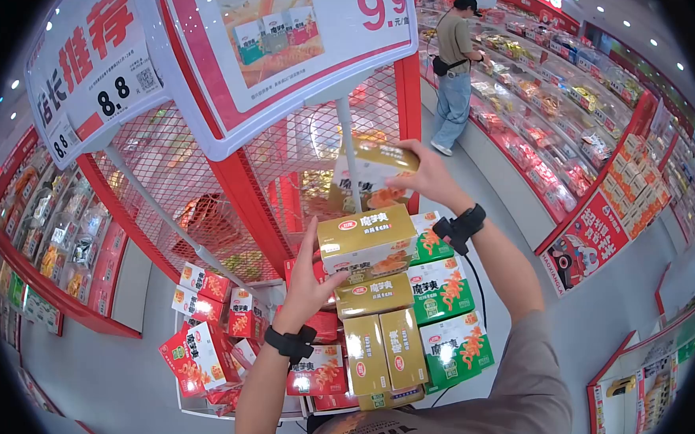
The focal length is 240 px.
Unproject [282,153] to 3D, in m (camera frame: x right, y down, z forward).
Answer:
(-0.117, -0.114, 0.415)

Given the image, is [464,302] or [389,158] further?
[464,302]

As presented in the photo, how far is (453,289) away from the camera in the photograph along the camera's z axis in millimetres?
461

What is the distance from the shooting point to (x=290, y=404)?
0.576m

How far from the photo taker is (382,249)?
1.121 ft

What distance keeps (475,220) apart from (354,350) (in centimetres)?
27.9

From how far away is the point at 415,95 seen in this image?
365 mm

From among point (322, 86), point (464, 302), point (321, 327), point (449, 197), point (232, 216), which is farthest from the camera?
point (232, 216)

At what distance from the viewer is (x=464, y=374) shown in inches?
14.10

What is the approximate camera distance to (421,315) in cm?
44.2

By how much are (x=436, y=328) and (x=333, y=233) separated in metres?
0.286

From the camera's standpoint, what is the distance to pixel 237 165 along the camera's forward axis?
402mm

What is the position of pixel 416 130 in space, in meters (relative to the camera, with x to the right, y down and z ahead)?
(0.129, -0.161, 0.421)

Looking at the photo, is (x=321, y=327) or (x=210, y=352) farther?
(x=321, y=327)

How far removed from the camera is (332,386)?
459 millimetres

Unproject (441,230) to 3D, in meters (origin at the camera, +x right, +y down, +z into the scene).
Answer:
(0.157, 0.023, 0.382)

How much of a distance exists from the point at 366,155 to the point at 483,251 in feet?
0.773

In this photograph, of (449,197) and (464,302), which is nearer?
(449,197)

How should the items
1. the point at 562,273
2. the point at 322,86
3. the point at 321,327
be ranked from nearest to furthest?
the point at 322,86 → the point at 321,327 → the point at 562,273

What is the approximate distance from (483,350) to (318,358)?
1.208 ft

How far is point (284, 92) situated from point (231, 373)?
18.86 inches

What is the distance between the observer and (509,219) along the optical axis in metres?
1.548

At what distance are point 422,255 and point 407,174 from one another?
0.219m
